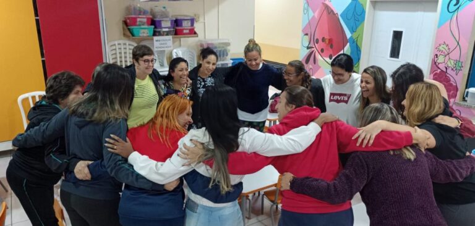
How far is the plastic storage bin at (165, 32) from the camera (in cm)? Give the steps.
Endpoints: (153, 32), (174, 31)
Actual span ≈ 30.2 cm
Span in the image = √((174 − 153)² + (32 − 31)²) = 21 px
Focal length ≈ 350 px
Depth = focal length × actual span / span in the image = 350 × 30.2 / 21 = 503.3 cm
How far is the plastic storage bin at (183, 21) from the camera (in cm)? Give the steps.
Endpoints: (174, 20), (195, 20)
Actual span ≈ 29.8 cm
Span in the image = 195 − 174 = 21 px
Depth = focal length × actual span / span in the image = 350 × 29.8 / 21 = 496.7 cm
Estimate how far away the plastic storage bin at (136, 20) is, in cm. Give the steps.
Endpoints: (125, 20), (151, 20)
Actual span ≈ 36.6 cm
Span in the image = 151 − 125 = 26 px
Depth = focal length × actual span / span in the image = 350 × 36.6 / 26 = 492.7 cm
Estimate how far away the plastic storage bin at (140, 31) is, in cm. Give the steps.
Endpoints: (128, 29), (154, 28)
Actual span ≈ 35.1 cm
Span in the image = √((154 − 128)² + (29 − 28)²) = 26 px
Depth = focal length × actual span / span in the image = 350 × 35.1 / 26 = 472.5 cm
